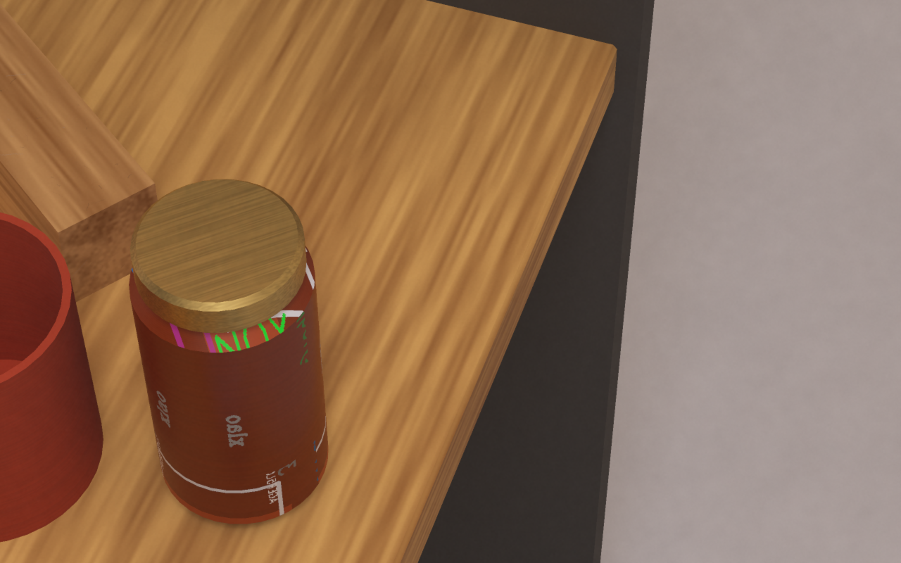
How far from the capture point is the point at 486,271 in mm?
858

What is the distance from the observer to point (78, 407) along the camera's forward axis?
2.507 feet

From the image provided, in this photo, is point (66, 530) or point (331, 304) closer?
point (66, 530)

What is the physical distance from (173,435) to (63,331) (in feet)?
0.171

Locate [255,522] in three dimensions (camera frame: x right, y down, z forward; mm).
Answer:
(-69, 86, 777)

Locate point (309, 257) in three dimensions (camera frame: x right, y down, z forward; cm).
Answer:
(-4.7, -0.8, 72.4)

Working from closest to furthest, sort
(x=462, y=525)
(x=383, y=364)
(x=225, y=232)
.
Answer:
(x=225, y=232)
(x=383, y=364)
(x=462, y=525)

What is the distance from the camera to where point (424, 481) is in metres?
0.795

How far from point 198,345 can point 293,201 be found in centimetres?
19.0

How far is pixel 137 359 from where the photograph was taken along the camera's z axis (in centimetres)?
83.1

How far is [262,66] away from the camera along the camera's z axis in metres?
0.931

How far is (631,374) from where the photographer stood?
1673 millimetres

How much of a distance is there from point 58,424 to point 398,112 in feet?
0.755

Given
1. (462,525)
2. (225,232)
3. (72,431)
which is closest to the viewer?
(225,232)

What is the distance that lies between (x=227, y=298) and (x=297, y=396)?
0.062 m

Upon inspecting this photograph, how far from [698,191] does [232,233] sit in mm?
1123

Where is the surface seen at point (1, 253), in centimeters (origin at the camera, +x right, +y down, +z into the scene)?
(-16.0, -1.0, 77.6)

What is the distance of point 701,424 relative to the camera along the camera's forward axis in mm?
1643

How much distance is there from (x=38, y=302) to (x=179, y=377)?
0.099 m

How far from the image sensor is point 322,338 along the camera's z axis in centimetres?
83.8

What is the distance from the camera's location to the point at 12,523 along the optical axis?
2.536 feet

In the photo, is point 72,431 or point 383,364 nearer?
point 72,431
